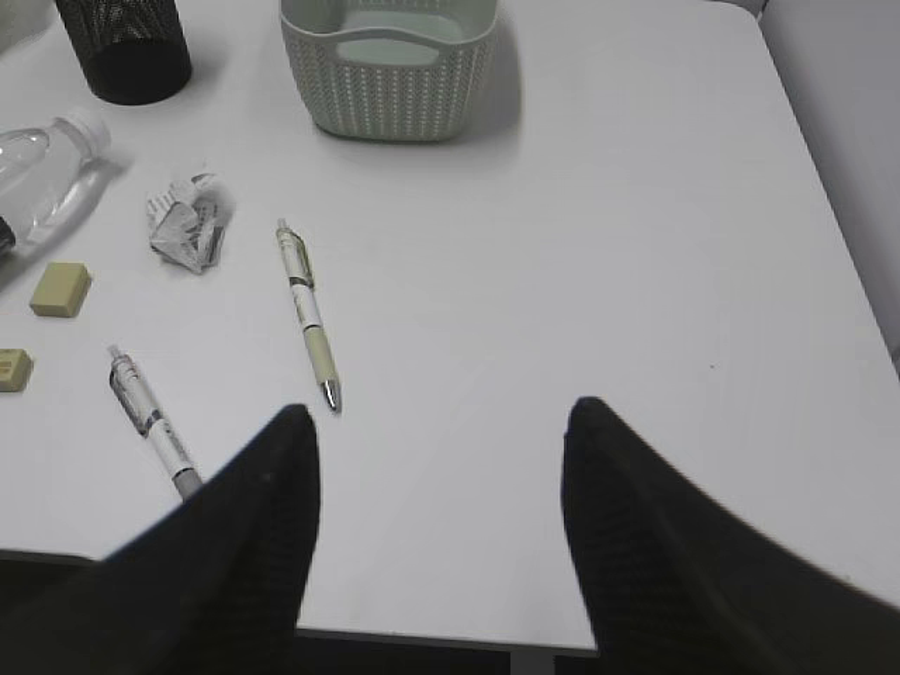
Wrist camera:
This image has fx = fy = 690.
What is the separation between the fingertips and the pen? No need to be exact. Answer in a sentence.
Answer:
Distance from the claw tips to the pen is estimated at 297 millimetres.
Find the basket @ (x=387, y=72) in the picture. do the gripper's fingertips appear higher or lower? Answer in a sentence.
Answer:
In the picture, the gripper's fingertips appear lower than the basket @ (x=387, y=72).
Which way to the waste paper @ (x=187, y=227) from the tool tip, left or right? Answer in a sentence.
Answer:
To bring the tool in line with the waste paper, nudge it left.
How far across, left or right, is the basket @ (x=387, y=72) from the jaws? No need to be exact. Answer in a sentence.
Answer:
The side offset from the fingertips to the basket works out to 31 millimetres to the left.
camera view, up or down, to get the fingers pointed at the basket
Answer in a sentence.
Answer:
Aiming the end effector at the basket requires, in the camera image, a move up.
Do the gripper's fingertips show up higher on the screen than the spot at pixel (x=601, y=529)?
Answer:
Yes.
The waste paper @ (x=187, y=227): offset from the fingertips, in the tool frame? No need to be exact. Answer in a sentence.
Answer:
Using the gripper's own axes, the move from the fingertips to the waste paper @ (x=187, y=227) is 158 millimetres to the left, 60 millimetres down and 326 millimetres forward.
